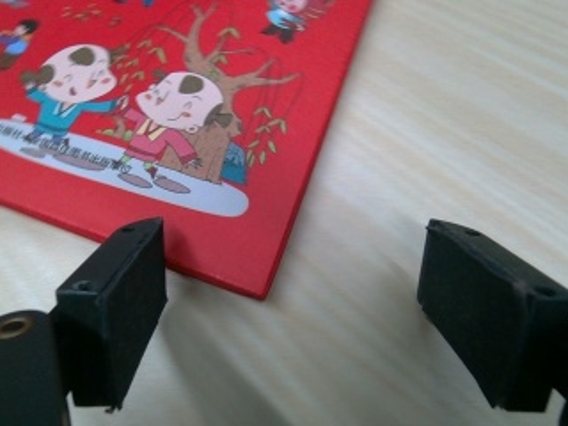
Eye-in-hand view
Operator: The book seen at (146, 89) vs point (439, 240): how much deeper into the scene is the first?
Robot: 1.3 inches
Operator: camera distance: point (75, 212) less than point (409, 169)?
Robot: yes
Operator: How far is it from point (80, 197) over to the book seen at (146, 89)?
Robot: 1.6 inches
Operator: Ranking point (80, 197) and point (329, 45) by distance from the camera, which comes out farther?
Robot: point (329, 45)
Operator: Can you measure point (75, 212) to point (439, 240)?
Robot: 3.5 inches
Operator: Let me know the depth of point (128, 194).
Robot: 3.9 inches
